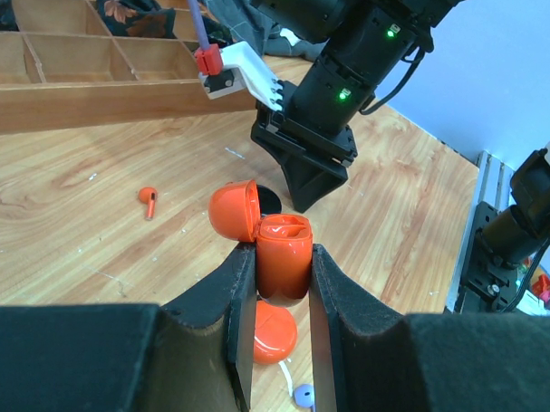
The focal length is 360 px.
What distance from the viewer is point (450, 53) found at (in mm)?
657

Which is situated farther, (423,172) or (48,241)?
(423,172)

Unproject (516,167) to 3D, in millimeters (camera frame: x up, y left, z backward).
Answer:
(79, -488, -695)

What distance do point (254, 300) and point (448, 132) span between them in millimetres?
740

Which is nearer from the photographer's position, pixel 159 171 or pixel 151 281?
pixel 151 281

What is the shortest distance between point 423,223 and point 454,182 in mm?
155

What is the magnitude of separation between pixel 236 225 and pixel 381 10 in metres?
0.214

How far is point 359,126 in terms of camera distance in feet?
1.893

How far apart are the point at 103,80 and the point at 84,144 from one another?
111 mm

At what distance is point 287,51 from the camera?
63.1cm

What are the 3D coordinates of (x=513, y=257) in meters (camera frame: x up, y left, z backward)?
(-0.066, -0.306, -0.441)

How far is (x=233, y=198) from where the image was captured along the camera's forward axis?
0.123 m

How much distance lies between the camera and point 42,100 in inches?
12.59

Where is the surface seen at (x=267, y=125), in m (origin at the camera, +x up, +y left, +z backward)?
(0.067, 0.006, -0.297)

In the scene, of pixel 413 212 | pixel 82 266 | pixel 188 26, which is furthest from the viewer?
pixel 188 26

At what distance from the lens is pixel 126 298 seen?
0.270 m

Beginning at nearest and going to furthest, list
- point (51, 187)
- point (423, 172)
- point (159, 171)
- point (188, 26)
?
1. point (51, 187)
2. point (159, 171)
3. point (188, 26)
4. point (423, 172)

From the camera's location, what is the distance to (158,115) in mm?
409

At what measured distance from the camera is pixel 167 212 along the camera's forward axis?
1.095 ft

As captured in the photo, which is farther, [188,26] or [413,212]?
[188,26]

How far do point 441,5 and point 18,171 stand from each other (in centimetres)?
35.5

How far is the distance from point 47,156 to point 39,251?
103 millimetres

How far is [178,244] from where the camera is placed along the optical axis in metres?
0.316
